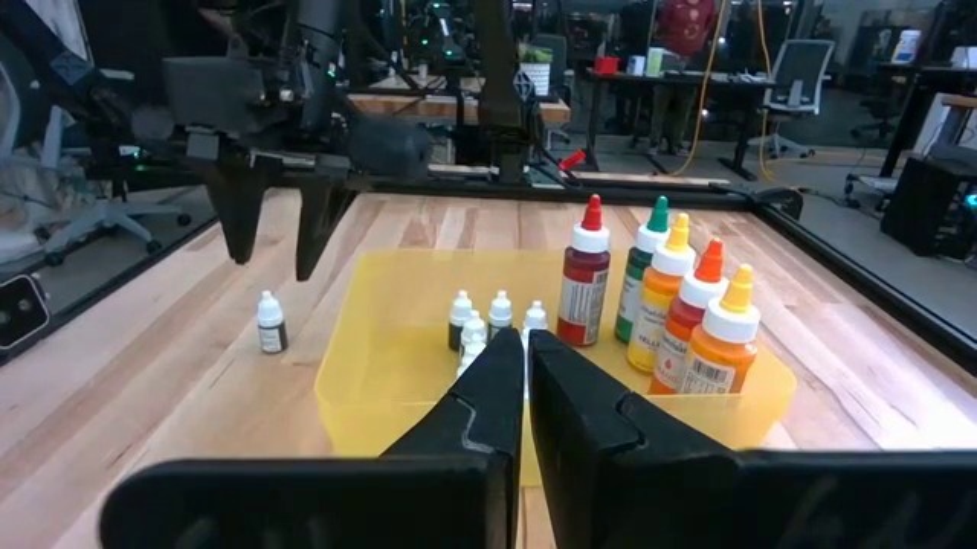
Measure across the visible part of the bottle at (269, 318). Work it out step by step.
Actual span: about 4.8 cm
Opposite edges: (266, 290), (274, 352)
Span in the image = sqrt((274 - 266)^2 + (352 - 290)^2) = 63 px
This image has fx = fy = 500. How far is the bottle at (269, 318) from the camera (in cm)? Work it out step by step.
Distance from the camera = focal length * actual span / span in the image = 500 * 4.8 / 63 = 38.1 cm
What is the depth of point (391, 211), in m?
0.684
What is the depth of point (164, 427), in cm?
30.2
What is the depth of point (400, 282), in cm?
40.0
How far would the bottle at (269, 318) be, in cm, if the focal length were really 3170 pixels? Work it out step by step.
Distance from the camera = focal length * actual span / span in the image = 3170 * 4.8 / 63 = 241.5 cm
